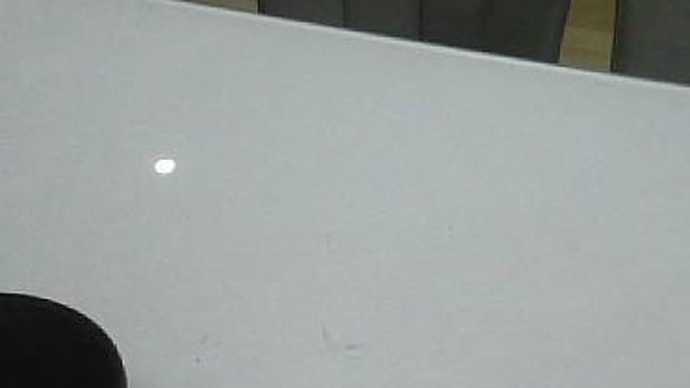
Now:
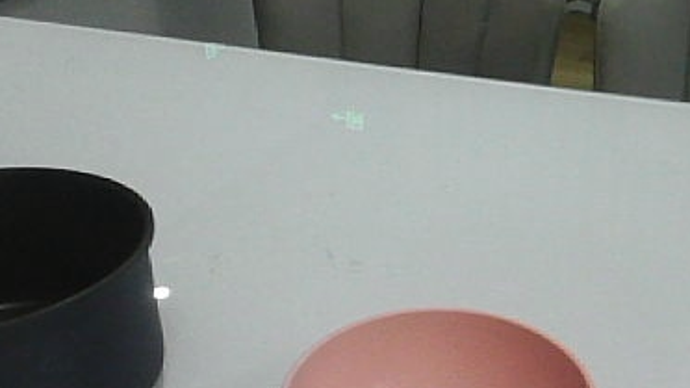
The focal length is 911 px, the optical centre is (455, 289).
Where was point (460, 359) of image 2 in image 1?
out of view
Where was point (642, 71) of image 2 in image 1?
[668, 8]
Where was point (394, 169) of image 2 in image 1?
[394, 200]
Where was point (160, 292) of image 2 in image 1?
out of view
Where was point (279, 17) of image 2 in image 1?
out of view
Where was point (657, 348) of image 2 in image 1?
out of view
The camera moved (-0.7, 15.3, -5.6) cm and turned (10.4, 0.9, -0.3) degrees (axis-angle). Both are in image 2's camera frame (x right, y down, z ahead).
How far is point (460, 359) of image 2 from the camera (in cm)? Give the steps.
Same point in image 1: out of view, so can't triangulate
Depth: about 44.7 cm
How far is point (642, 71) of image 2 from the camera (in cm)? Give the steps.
Same point in image 1: (668, 8)
Lens distortion: small
Without the rotation = (668, 8) rotated by (-10.4, -0.9, 0.3) degrees = (646, 183)
Disparity in y = 183 - 71 = 112 px
Pixels from centre = 183 - 289 = -106 px
Depth = (focal length * move down - pixels from centre * move ahead) / disparity = (911 * 15.3 - (-106) * (-5.6)) / 112 = (13938.3 - 593.6) / 112 = 13344.7 / 112 = 119.1 cm
